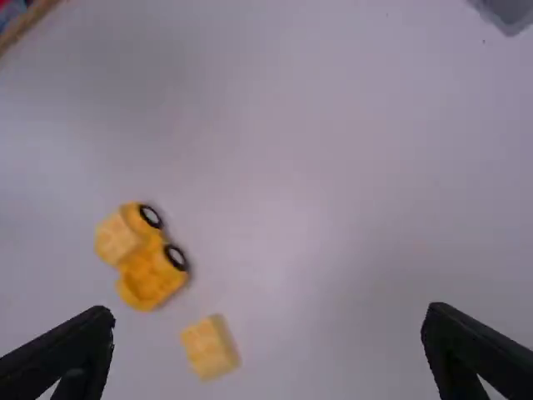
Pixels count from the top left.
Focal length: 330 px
For the yellow block located at (208,343), the width is 0.040 m.
The yellow block located at (208,343) lies at roughly 0.272 m from the camera.
